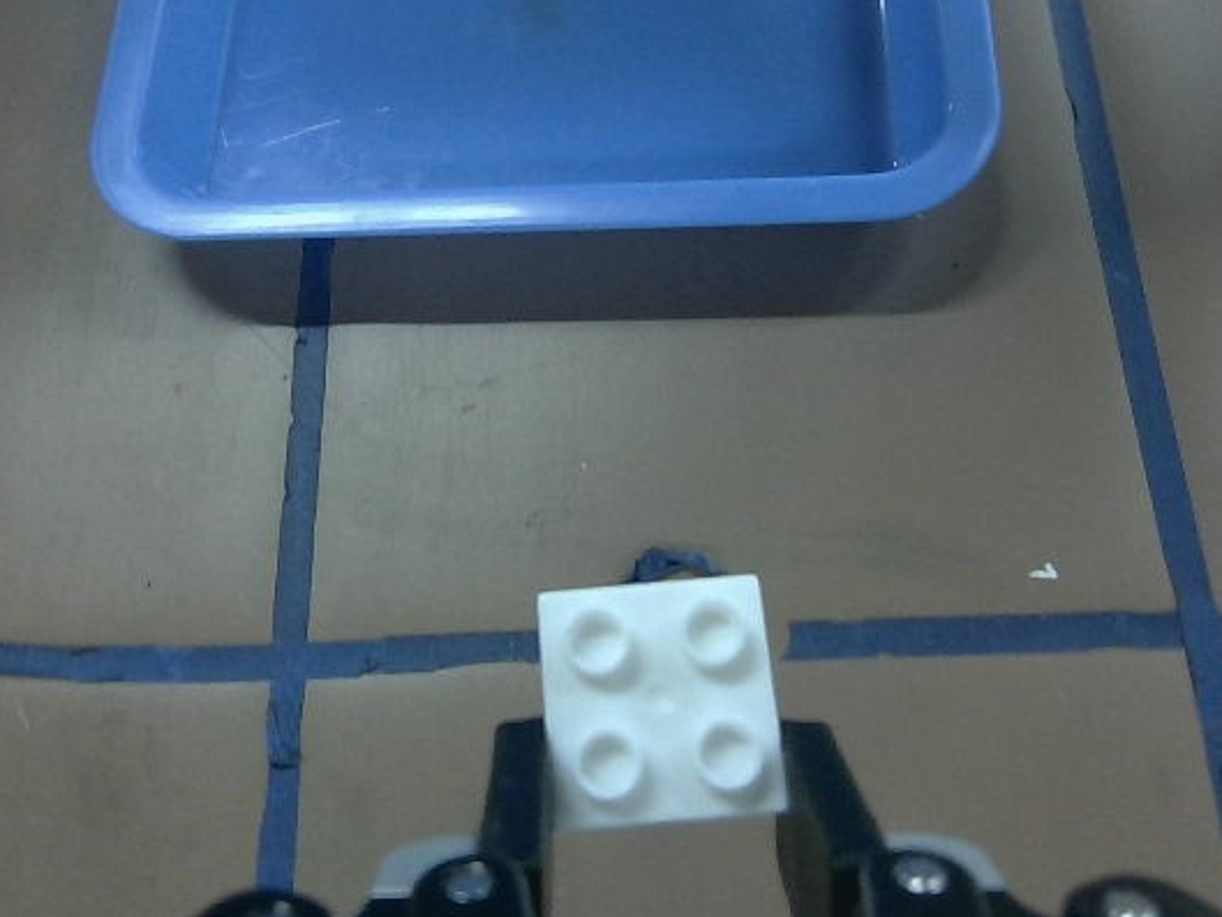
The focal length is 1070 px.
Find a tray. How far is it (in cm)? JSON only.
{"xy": [534, 35], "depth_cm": 35.6}
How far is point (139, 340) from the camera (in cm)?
33.2
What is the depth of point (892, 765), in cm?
26.8
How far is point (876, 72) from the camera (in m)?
0.338
